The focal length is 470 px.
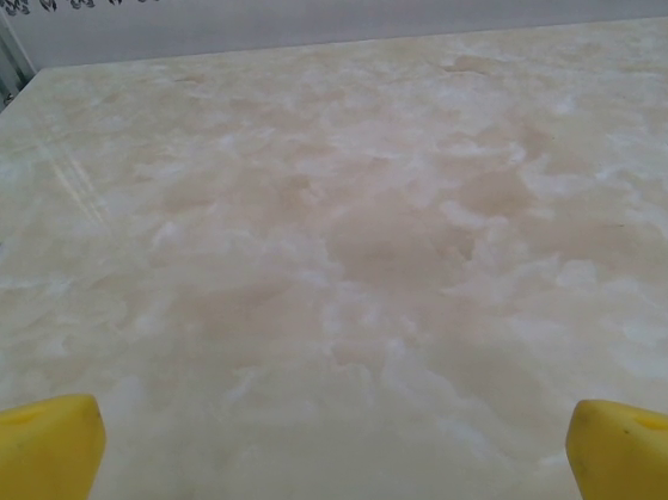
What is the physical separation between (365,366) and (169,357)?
3.29 inches

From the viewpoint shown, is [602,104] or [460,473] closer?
[460,473]

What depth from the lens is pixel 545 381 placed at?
6.98 inches

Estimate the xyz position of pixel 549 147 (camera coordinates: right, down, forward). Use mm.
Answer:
(125, -60, 272)

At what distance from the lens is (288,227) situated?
0.246m

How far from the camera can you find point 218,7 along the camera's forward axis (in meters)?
0.405

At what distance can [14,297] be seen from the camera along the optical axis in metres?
0.231

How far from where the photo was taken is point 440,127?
0.970ft

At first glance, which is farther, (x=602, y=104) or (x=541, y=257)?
(x=602, y=104)

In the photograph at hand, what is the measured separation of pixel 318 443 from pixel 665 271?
6.57 inches

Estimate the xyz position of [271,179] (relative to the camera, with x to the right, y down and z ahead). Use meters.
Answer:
(-0.036, -0.041, 0.275)

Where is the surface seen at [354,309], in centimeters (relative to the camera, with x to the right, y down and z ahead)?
(0.9, 2.6, 20.7)

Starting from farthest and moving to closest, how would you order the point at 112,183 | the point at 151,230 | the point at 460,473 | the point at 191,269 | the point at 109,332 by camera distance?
the point at 112,183 → the point at 151,230 → the point at 191,269 → the point at 109,332 → the point at 460,473

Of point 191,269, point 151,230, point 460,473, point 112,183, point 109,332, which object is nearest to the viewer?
point 460,473

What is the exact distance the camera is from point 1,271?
24.5 cm

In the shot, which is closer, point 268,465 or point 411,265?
point 268,465

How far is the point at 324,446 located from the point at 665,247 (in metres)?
0.177

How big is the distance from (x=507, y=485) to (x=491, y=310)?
70 mm

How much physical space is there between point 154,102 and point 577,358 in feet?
1.068

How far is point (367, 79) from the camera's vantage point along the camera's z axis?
345 mm

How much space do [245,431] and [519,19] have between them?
0.397 m

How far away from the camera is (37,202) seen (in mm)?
283

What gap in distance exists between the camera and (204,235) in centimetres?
24.9
